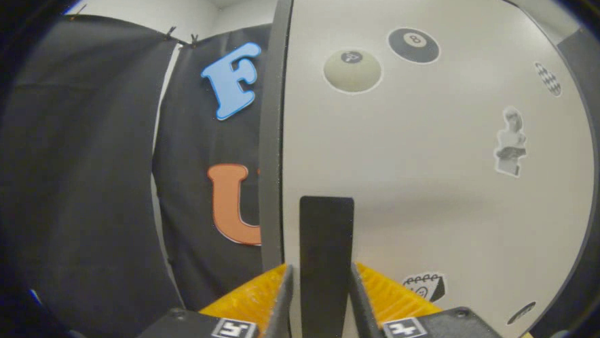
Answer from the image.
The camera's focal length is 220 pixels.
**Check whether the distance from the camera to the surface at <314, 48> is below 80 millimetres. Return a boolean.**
false

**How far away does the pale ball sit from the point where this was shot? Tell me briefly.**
Somewhere near 161 millimetres.

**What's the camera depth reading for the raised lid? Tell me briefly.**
I can't spot any raised lid.

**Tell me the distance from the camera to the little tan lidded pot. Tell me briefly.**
I don't see a little tan lidded pot.

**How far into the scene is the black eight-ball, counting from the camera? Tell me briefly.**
Somewhere near 150 millimetres.

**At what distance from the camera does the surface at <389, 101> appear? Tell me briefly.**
That's 155 millimetres.

